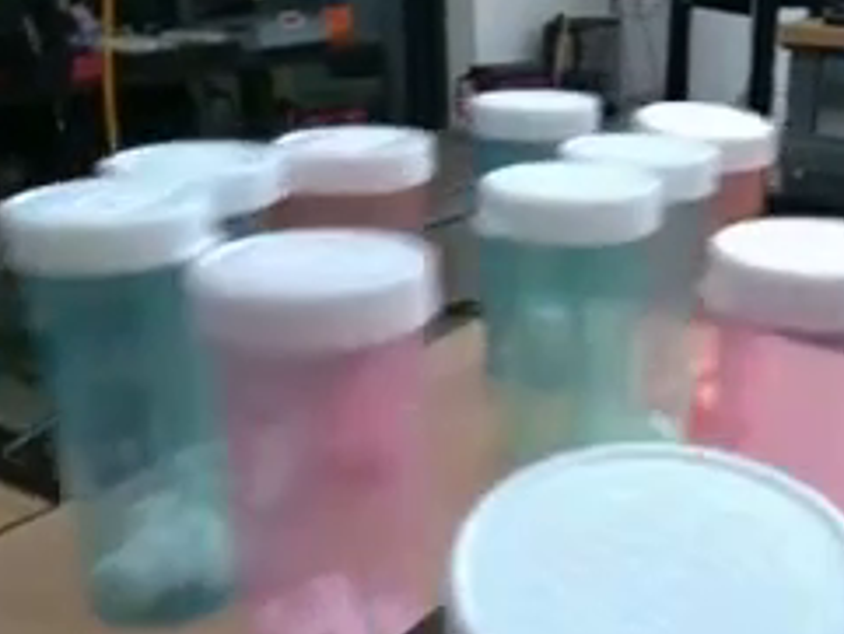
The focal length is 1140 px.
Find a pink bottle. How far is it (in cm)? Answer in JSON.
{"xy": [320, 299], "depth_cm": 11.7}
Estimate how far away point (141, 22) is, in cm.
257.2
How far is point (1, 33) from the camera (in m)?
2.113
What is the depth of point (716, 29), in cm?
393.0
